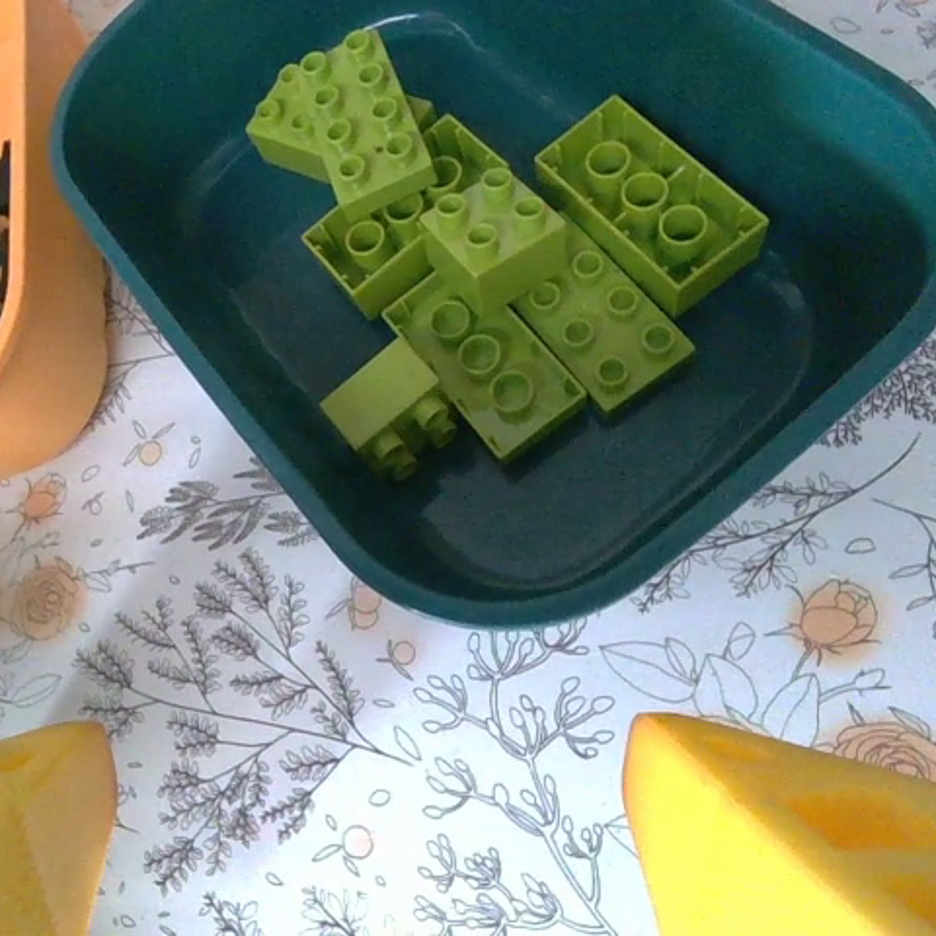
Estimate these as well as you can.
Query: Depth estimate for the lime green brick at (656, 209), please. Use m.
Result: 0.219 m
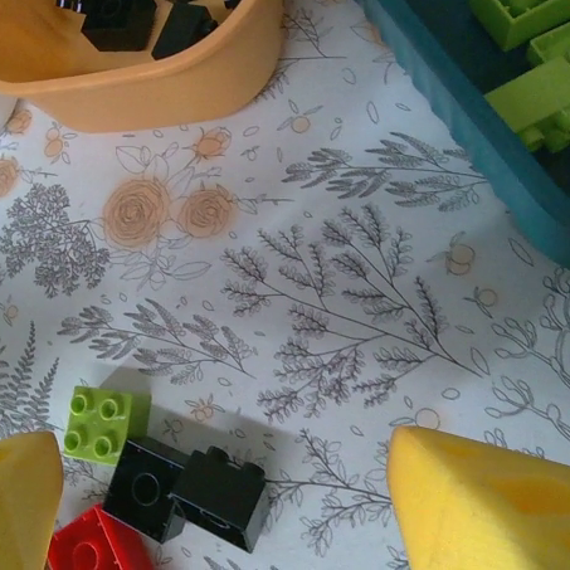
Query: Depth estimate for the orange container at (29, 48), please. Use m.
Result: 0.283 m
